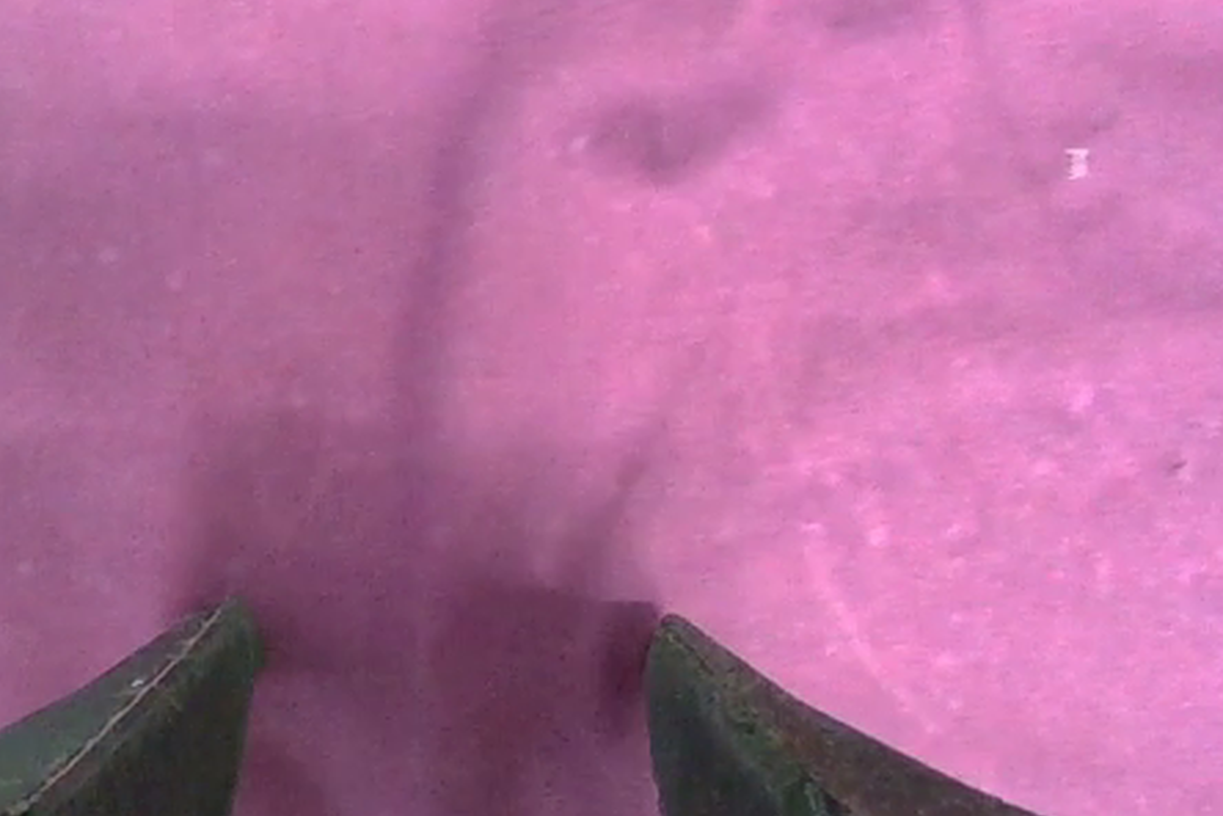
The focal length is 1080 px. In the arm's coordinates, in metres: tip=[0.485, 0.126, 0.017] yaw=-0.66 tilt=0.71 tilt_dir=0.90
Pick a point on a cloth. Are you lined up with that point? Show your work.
Cloth: at (477, 249)
Where the gripper would land if lowered straight down: (440, 635)
Gap right in the picture ≈ 0.004 m
Gap up in the picture ≈ 0.051 m
Picture right, in the arm's axes = (cos(yaw), sin(yaw)) = (cos(-0.66), sin(-0.66)) = (0.790, -0.613)
Picture up, in the arm's axes = (-sin(yaw), cos(yaw)) = (0.613, 0.790)
Move = gap right * picture right + gap up * picture up = 0.004 * (0.790, -0.613) + 0.051 * (0.613, 0.790) = (0.034, 0.038) m
New position = tip + move = (0.485, 0.126) + (0.034, 0.038) = (0.519, 0.164) m
Distance to move = sqrt(0.034^2 + 0.038^2) = 0.051 m
Lined up (within 0.02 m)? 0.051 >= 0.02, so no
